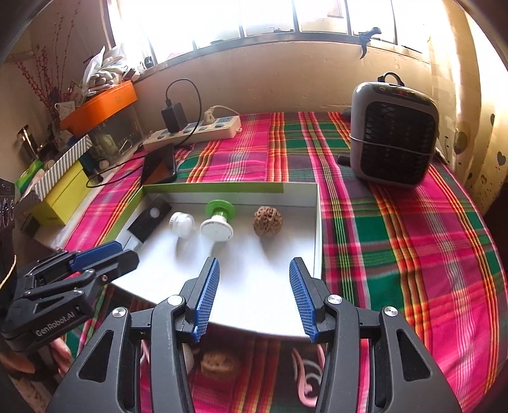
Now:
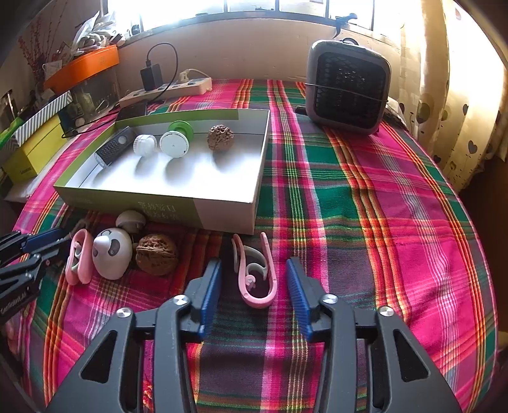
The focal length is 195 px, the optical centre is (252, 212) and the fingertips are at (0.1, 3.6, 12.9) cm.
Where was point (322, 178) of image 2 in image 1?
[373, 265]
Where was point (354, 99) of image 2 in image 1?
[402, 155]
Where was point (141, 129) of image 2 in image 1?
[173, 197]
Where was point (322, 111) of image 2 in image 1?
[369, 169]
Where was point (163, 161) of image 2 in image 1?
[205, 245]
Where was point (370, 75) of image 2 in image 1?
[419, 126]
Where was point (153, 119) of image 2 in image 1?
[186, 188]
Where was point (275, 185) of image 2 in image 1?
[328, 281]
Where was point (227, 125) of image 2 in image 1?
[274, 205]
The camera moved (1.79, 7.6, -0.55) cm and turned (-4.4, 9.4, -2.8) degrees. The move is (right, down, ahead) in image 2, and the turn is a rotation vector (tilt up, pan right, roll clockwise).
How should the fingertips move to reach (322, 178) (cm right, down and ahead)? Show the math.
Same point in image 1: (373, 265)
Lens distortion: too large to triangulate
Depth by eye ≈ 18.1 cm
Right of the camera ≈ 6.8 cm
Down from the camera ≈ -3.4 cm
From the fingertips = (right, down, depth) - fingertips = (6.8, -3.4, 18.1) - (0.1, 3.6, 12.9) = (6.7, -7.0, 5.2) cm
If I closed now, would that point be between the fingertips? no
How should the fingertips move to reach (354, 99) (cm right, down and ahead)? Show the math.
Same point in image 1: (402, 155)
Lens distortion: too large to triangulate
Depth by eye ≈ 20.1 cm
Right of the camera ≈ 13.6 cm
Down from the camera ≈ -15.1 cm
From the fingertips = (right, down, depth) - fingertips = (13.6, -15.1, 20.1) - (0.1, 3.6, 12.9) = (13.5, -18.7, 7.2) cm
If I closed now, would that point be between the fingertips? no
